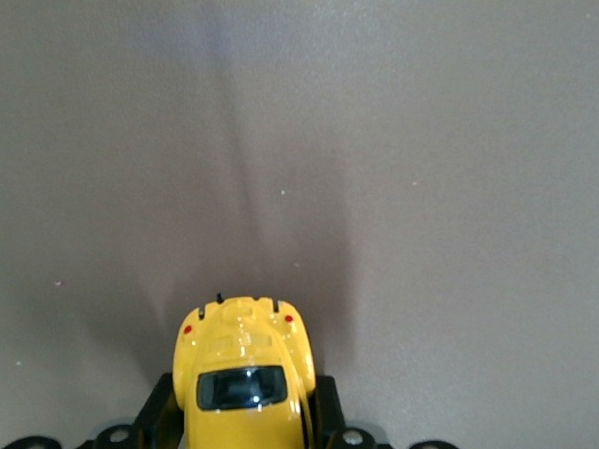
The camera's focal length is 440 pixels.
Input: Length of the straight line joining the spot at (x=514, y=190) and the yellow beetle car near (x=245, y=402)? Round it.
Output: ~11 centimetres
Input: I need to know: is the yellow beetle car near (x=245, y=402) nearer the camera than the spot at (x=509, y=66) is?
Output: yes
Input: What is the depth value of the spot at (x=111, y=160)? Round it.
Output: Its depth is about 15 centimetres.
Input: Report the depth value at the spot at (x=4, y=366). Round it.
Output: Roughly 15 centimetres.
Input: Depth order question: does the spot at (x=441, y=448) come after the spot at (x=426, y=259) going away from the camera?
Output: no
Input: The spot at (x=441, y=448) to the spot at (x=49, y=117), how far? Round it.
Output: Looks like 15 centimetres.
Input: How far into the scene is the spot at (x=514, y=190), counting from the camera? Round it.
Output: It's about 15 centimetres away.
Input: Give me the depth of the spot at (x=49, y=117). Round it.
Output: It's roughly 14 centimetres from the lens.
